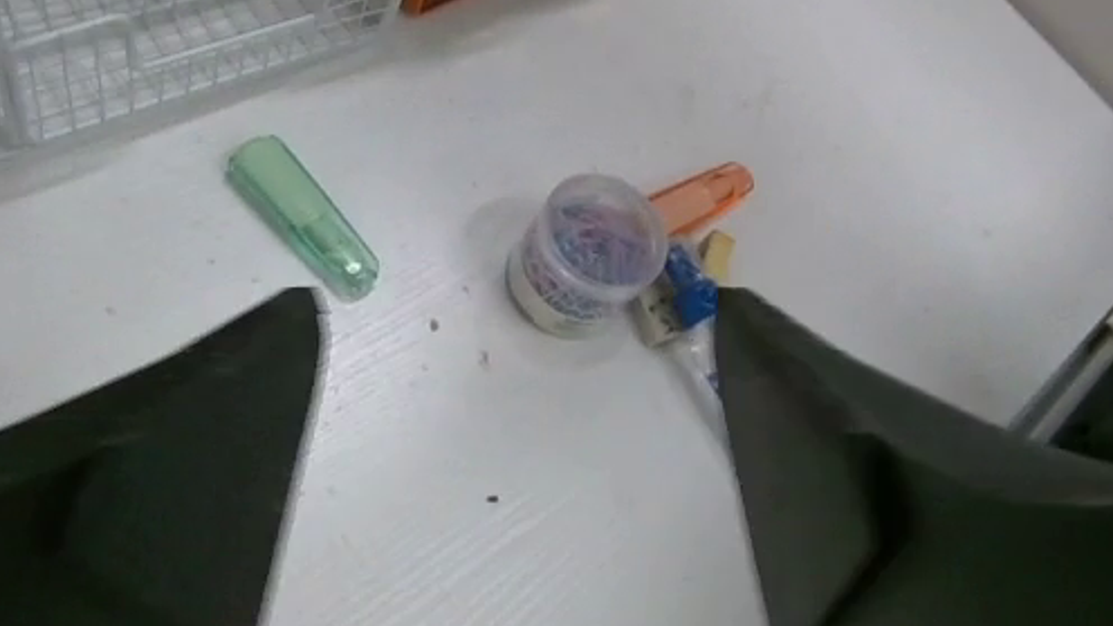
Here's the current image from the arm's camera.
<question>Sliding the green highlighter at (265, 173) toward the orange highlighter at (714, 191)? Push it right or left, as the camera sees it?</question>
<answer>right</answer>
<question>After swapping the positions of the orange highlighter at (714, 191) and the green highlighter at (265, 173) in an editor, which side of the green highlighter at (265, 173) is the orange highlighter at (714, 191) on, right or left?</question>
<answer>left</answer>
